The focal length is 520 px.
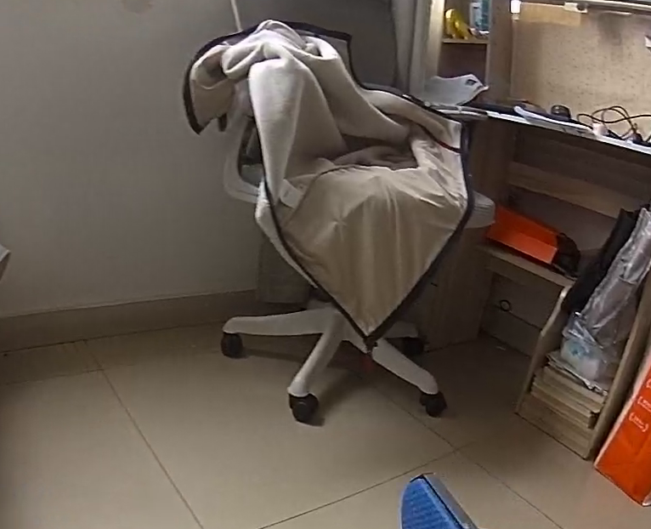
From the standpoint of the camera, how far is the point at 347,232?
892mm

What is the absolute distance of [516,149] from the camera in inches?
60.81

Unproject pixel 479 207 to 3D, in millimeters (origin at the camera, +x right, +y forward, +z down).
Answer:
(332, 1087, -127)

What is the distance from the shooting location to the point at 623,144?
0.976 metres

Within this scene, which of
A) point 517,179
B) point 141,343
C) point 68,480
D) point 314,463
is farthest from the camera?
point 517,179

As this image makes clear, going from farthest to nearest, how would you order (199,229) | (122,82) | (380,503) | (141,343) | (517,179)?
(517,179) → (199,229) → (141,343) → (122,82) → (380,503)

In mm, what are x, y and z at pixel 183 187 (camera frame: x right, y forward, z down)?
(-357, 1314, -203)

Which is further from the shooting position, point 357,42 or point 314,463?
point 357,42

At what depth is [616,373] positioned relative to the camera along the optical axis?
3.433 ft

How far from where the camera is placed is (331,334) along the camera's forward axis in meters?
1.216

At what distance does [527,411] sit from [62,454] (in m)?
1.075

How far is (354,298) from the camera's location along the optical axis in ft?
3.000

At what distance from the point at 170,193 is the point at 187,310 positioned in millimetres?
330

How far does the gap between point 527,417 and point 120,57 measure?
131.6 centimetres

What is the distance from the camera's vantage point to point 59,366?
1087 mm

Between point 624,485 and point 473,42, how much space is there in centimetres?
134.5

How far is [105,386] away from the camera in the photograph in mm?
1053

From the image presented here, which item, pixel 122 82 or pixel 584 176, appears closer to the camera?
pixel 122 82

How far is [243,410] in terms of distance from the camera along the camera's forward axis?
1.065 meters

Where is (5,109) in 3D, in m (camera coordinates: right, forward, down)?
(-0.680, 0.976, -0.373)

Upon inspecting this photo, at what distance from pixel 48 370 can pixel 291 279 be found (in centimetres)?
71.3

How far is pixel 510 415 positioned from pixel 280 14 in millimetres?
1126

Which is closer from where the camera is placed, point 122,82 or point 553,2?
point 122,82
